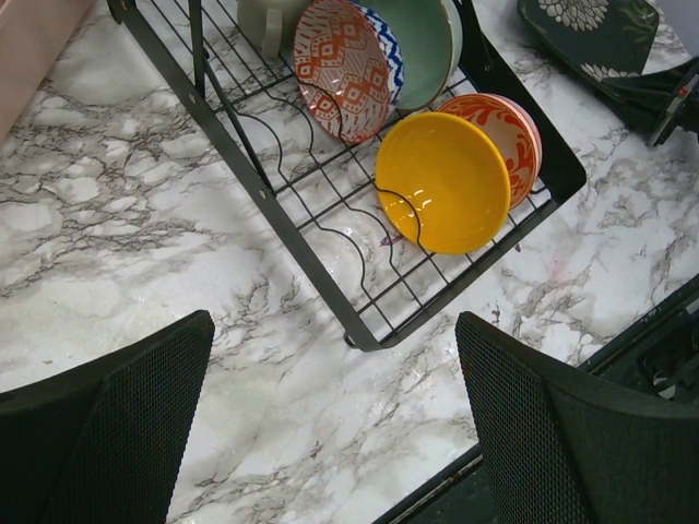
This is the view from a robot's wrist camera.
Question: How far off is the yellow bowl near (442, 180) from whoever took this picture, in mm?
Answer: I'd say 372 millimetres.

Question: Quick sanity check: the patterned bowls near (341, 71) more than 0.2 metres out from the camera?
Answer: Yes

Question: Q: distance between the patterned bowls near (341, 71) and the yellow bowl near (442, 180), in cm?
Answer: They're about 14.4 centimetres apart.

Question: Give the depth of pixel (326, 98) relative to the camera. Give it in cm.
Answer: 41.1 centimetres.

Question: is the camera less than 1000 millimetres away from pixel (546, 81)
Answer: Yes

